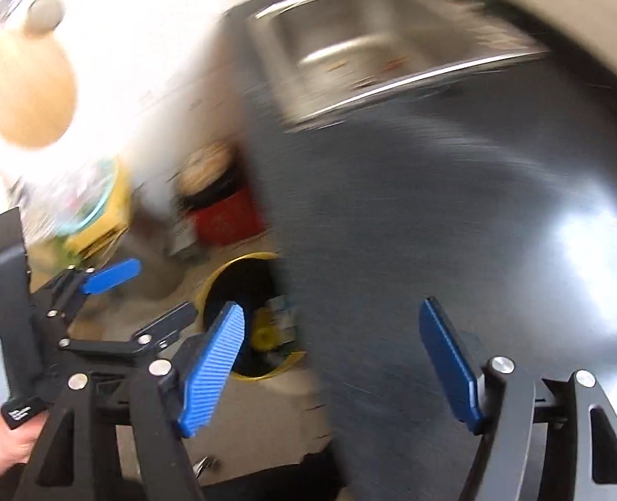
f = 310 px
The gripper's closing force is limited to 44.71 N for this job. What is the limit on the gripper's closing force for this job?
The closing force is limited to 44.71 N.
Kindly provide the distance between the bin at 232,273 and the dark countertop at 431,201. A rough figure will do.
Approximately 48 centimeters.
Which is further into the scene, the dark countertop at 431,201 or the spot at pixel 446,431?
Looks like the dark countertop at 431,201.
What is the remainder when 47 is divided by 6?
The remainder is 5.
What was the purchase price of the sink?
The photo cannot show that.
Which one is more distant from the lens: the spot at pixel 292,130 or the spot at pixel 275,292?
The spot at pixel 275,292 is farther.
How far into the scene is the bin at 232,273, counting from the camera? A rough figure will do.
Depth: 63 centimeters.
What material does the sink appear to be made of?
Stainless steel or similar metal.
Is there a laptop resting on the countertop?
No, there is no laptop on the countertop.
